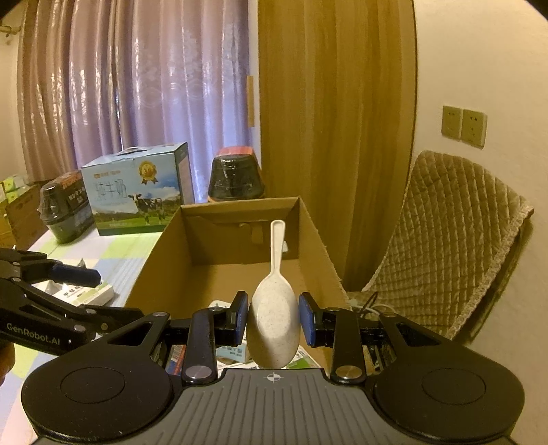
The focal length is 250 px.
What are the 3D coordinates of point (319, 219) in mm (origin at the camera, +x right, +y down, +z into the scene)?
(156, -55, 849)

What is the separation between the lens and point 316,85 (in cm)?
63.0

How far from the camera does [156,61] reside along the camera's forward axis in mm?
1166

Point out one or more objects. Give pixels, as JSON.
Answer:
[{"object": "cardboard box", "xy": [310, 240]}]

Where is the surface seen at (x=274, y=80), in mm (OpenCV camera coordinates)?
(6, -428, 616)

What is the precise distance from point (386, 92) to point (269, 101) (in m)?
0.368

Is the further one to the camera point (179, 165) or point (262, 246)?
point (179, 165)

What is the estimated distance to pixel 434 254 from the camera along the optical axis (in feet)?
1.934

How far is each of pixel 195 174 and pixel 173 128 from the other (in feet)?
1.076

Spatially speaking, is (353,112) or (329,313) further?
(353,112)

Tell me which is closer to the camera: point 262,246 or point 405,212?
point 262,246

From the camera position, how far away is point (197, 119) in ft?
4.455

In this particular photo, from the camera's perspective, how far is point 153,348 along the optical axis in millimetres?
65

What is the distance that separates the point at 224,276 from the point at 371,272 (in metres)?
0.740

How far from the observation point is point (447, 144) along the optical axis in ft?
1.883

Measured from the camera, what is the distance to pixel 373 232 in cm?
90.5

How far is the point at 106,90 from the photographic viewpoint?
1151 millimetres

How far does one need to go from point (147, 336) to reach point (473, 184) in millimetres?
646
